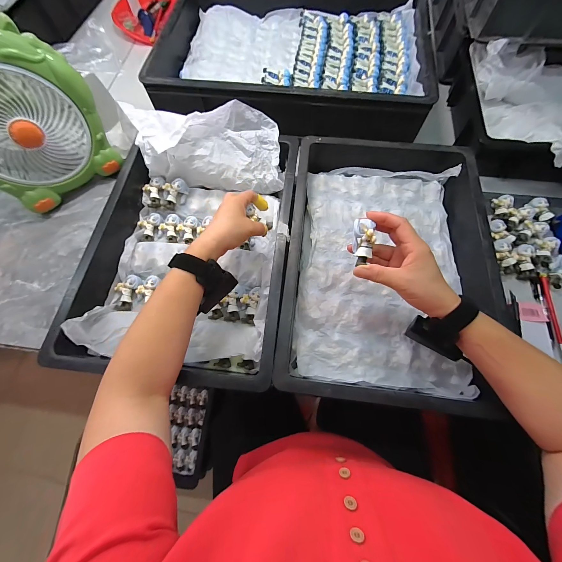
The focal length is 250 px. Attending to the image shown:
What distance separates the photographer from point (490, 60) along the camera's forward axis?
507 mm

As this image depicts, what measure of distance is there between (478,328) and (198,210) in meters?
0.479

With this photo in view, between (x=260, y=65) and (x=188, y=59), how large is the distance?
0.588 ft

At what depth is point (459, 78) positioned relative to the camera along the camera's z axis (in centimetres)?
57.6

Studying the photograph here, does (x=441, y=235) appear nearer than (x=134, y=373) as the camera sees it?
No

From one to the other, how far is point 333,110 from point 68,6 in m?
0.914

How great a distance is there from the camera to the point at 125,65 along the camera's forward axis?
0.743 metres

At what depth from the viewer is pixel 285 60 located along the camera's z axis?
24.15 inches

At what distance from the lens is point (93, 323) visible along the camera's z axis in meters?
0.396

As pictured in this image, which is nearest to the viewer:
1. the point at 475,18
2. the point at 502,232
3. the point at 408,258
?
the point at 408,258

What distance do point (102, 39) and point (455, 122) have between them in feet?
3.174

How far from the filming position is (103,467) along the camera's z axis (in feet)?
0.677

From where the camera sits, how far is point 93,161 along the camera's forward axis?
52.7 centimetres

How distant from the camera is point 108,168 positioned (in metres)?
0.553

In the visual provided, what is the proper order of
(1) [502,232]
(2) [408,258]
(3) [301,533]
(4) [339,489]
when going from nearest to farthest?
(3) [301,533] < (4) [339,489] < (2) [408,258] < (1) [502,232]

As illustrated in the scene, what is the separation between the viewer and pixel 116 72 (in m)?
0.727

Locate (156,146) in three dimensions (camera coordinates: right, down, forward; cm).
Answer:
(-21.5, -23.2, 43.4)

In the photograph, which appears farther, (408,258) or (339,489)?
(408,258)

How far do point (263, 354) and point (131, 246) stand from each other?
0.319 meters

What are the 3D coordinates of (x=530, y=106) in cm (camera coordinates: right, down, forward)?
(54.7, -38.3, 55.3)

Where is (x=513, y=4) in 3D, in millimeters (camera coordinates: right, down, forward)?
(426, -506, 462)

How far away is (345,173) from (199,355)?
44.1 centimetres
